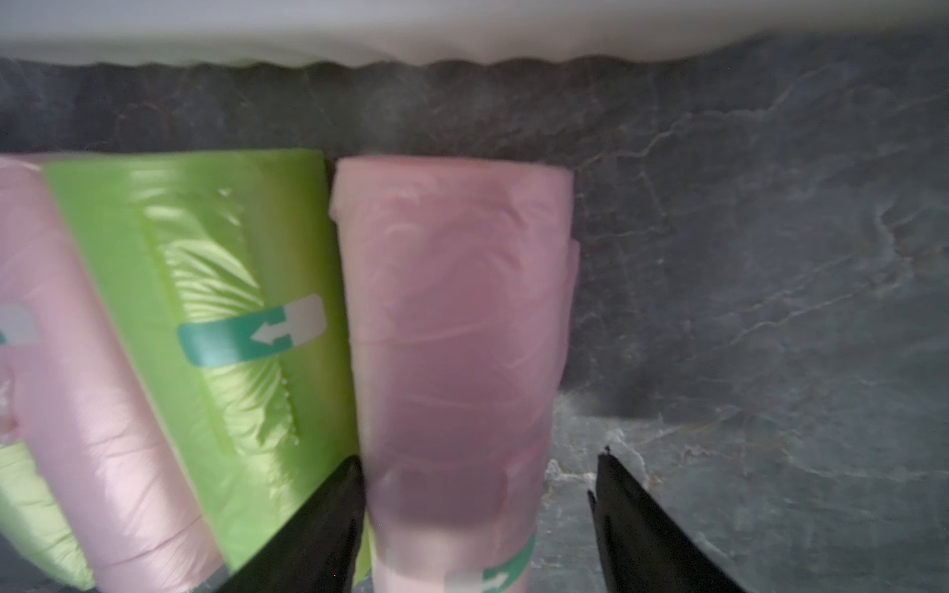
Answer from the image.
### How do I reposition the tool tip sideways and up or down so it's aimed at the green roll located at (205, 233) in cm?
5.3 left, then 6.8 up

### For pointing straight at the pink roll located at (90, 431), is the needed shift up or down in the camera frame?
up

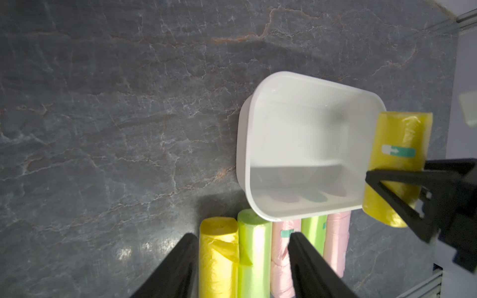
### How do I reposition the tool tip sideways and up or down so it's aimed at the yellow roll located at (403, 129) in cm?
17.9 right, then 2.1 up

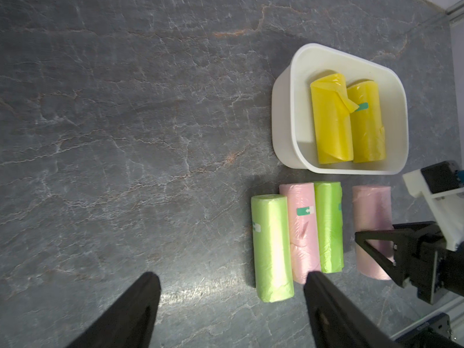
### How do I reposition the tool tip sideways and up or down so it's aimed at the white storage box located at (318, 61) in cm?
13.3 right, then 9.4 up

